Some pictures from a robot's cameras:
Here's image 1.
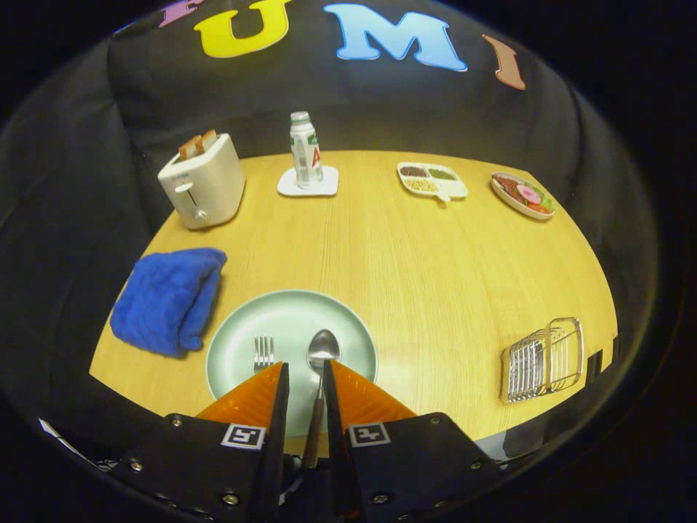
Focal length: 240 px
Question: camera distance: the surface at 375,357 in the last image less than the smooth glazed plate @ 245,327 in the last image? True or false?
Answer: True

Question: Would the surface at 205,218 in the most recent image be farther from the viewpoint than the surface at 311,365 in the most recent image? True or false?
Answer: True

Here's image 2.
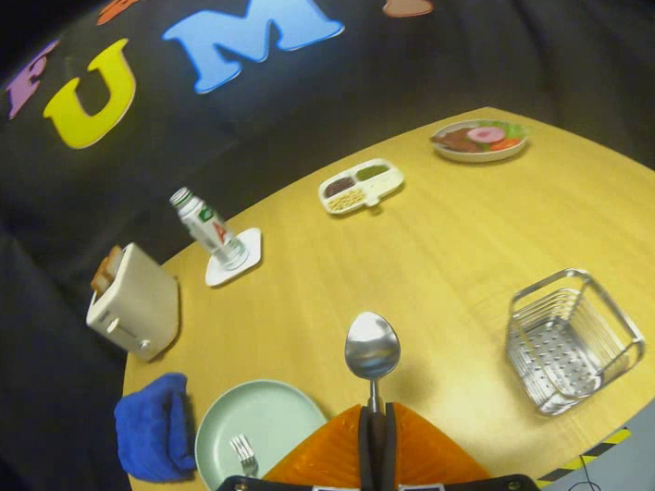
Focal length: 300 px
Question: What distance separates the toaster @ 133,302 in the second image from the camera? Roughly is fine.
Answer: The distance between the camera and the toaster @ 133,302 in the second image comes out to 445 mm.

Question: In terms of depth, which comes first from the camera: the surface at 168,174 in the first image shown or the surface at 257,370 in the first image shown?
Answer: Comparing the surface at 168,174 in the first image shown and the surface at 257,370 in the first image shown, the smaller distance from the camera belongs to the surface at 257,370 in the first image shown.

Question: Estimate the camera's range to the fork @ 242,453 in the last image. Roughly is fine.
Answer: The fork @ 242,453 in the last image is at a depth of 253 mm.

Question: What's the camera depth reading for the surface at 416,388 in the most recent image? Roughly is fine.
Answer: The distance between the camera and the surface at 416,388 in the most recent image comes out to 246 mm.

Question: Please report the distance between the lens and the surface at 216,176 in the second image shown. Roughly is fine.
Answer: In camera coordinates, the surface at 216,176 in the second image shown has a depth of 734 mm.

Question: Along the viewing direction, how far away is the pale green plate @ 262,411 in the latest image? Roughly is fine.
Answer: As far as I can tell, the pale green plate @ 262,411 in the latest image is 287 mm from the camera.

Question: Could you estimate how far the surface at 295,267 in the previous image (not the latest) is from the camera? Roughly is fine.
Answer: Along the camera's viewing axis, the surface at 295,267 in the previous image (not the latest) is 349 mm out.

